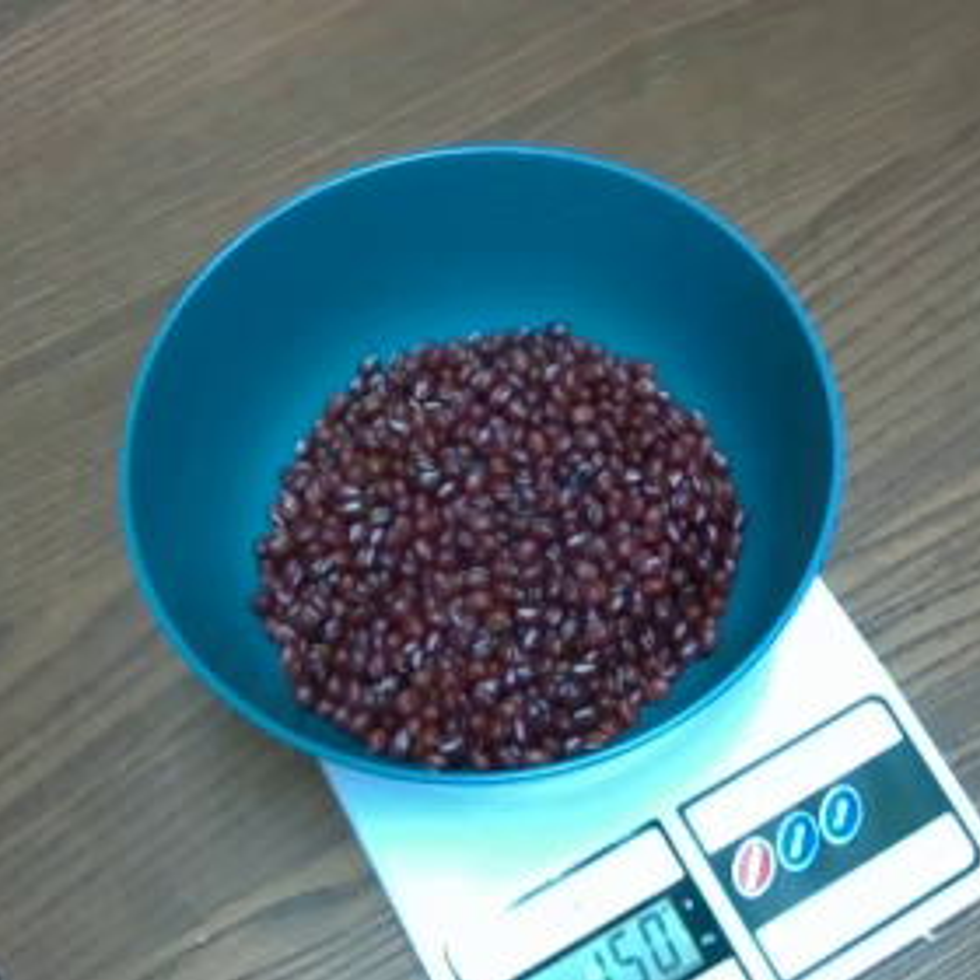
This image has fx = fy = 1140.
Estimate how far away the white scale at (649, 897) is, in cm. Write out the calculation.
Physical size: about 15.2 cm
Edges: (430, 970), (919, 721)
Size in the image = sqrt((919 - 430)^2 + (970 - 721)^2) = 549 px
Depth = focal length * physical size / size in the image = 1140 * 15.2 / 549 = 31.6 cm
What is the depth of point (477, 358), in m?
0.332
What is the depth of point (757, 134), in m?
0.427
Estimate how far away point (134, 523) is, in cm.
25.6
